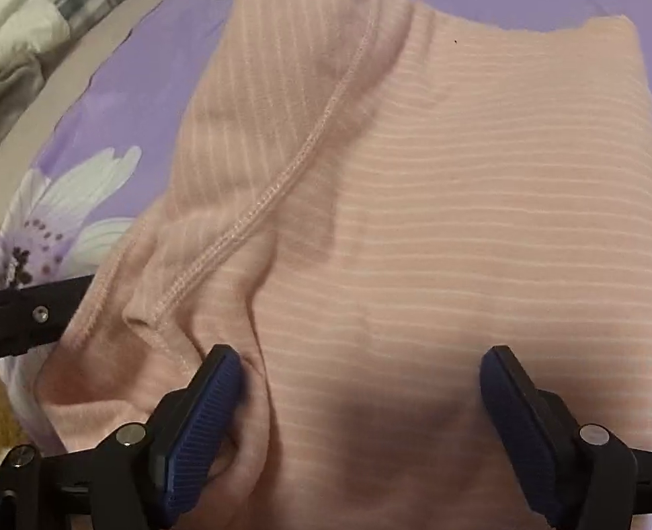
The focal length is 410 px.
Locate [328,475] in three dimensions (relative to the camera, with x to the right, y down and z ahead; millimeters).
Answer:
(0, 63, 112)

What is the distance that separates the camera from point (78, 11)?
20.18 inches

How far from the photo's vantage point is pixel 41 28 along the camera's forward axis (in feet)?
1.485

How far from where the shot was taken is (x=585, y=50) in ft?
0.446

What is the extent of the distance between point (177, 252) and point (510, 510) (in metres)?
0.125

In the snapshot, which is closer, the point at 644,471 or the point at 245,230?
the point at 644,471

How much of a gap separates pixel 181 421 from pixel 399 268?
8.0cm

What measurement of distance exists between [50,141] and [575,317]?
0.434 metres

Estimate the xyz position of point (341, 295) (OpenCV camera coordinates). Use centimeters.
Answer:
(0.5, 1.0, 13.3)

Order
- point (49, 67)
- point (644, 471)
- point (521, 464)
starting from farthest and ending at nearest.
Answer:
point (49, 67) > point (521, 464) > point (644, 471)

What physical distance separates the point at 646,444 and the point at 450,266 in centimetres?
8.4

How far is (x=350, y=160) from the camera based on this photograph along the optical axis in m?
0.149

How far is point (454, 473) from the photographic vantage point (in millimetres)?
103

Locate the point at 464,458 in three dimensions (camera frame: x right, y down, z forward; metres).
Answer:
(0.038, 0.055, 0.104)

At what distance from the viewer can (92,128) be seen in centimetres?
31.6

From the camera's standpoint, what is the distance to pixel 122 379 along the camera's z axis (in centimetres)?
12.6

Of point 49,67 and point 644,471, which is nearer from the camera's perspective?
point 644,471

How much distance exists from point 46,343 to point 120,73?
1.209ft

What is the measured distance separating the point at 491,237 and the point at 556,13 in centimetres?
21.5

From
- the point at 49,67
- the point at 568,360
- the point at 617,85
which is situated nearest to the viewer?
the point at 568,360

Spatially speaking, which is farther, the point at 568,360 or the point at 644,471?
the point at 568,360

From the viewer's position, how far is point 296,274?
0.450ft

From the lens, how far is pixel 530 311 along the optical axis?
110 mm
